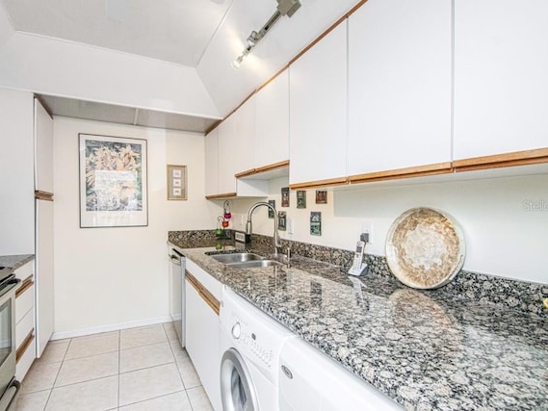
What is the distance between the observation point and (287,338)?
35.4 inches

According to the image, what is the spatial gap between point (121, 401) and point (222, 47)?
8.07 ft

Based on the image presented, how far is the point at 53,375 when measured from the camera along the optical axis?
2.13 meters

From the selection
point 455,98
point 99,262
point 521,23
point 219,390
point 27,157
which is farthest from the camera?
point 99,262

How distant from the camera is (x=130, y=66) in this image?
2414mm

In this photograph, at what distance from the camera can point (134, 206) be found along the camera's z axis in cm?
303

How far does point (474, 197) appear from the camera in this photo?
113 centimetres

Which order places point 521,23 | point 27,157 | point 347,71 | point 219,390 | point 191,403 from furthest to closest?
point 27,157, point 191,403, point 219,390, point 347,71, point 521,23

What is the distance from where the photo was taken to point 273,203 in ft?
8.18

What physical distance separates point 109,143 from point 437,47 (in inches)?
115

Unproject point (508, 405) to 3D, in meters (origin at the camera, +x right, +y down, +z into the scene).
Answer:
(0.40, 0.34, 0.51)

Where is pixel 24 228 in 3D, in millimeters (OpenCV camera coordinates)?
(-1840, 170, 2165)

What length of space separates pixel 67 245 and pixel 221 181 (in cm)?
156

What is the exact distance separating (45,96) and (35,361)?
80.8 inches

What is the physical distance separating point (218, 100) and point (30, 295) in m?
2.10

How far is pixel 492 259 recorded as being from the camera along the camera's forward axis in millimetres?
1073

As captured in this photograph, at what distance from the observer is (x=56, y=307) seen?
8.98 feet

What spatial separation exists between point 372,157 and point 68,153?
284 cm

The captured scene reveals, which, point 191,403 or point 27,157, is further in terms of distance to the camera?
point 27,157

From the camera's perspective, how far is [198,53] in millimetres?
2353

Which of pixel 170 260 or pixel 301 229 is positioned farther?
pixel 170 260

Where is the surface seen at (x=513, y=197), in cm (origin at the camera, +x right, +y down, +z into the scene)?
(82, -3, 102)

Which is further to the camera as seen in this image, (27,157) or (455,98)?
(27,157)
